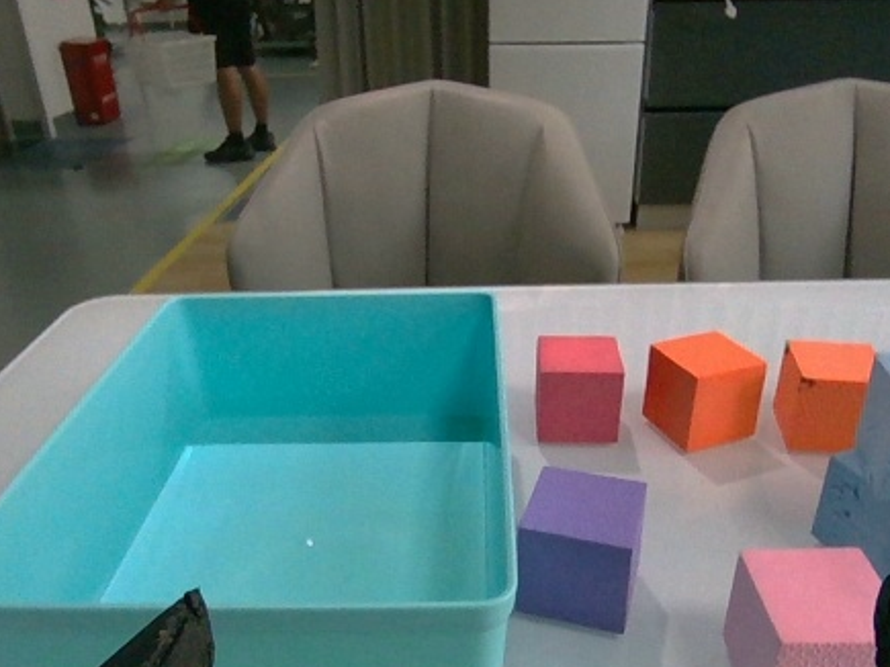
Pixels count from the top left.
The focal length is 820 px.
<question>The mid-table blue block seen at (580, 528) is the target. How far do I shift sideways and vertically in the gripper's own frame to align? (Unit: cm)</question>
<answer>5.9 cm to the right, 18.7 cm down</answer>
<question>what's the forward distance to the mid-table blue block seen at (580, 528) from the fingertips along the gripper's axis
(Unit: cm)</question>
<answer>25.0 cm</answer>
